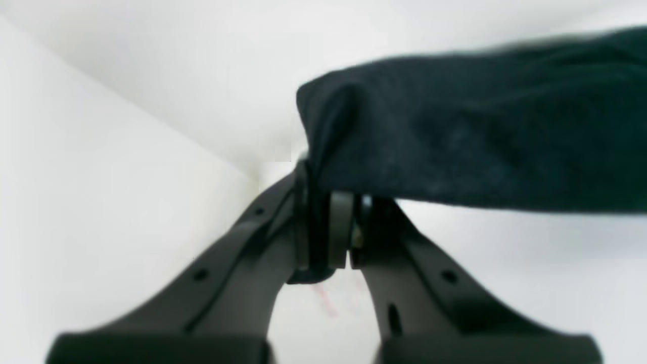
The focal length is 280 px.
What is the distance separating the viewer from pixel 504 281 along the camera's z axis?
335 mm

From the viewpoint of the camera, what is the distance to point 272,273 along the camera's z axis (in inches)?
3.34

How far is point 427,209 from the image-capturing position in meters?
0.426

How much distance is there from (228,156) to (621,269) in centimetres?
73.9

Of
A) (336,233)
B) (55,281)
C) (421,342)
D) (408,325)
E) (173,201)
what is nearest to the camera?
(421,342)

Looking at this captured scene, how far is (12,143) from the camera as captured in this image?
391 millimetres

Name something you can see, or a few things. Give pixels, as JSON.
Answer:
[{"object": "fabric", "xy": [470, 142]}]

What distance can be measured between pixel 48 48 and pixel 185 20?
0.246 m

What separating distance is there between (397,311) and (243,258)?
44 mm

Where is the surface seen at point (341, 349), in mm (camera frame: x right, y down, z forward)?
(19, 240, 402)

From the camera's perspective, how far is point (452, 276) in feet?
0.208

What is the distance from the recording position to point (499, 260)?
13.67 inches

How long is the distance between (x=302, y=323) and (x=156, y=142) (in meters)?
0.474

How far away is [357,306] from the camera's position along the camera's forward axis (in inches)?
16.43

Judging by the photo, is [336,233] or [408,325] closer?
[408,325]

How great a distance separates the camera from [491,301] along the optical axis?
0.056 m

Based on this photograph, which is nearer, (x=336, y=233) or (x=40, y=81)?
(x=336, y=233)

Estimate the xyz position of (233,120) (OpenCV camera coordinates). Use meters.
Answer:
(-0.217, -0.148, 0.622)
